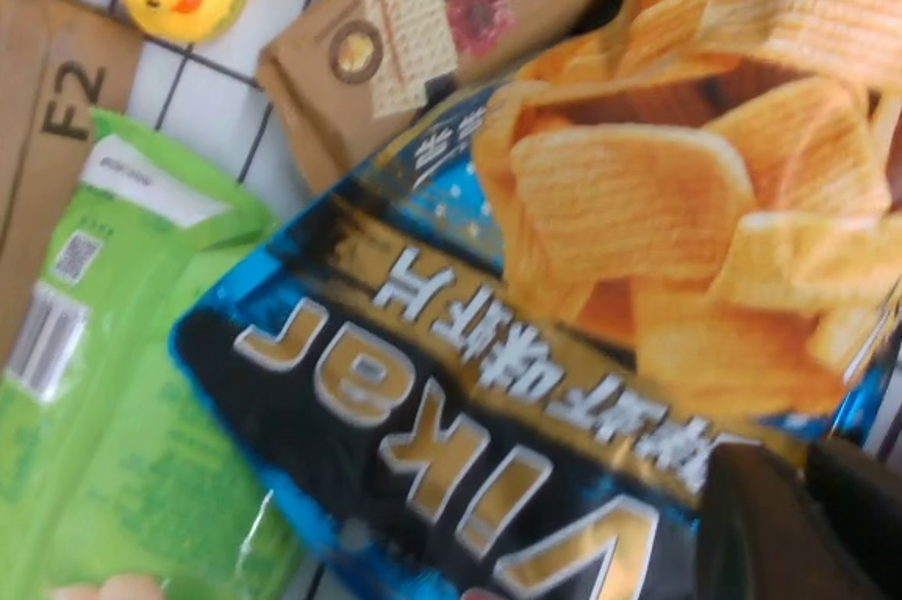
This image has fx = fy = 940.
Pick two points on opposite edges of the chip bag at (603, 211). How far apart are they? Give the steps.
True span ≈ 10.9 cm
Opposite edges: (488, 85), (807, 436)
Apparent span = √((807 - 488)² + (436 - 85)²) = 474 px
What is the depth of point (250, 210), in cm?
28.4
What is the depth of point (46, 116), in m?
0.30
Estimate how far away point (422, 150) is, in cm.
23.9
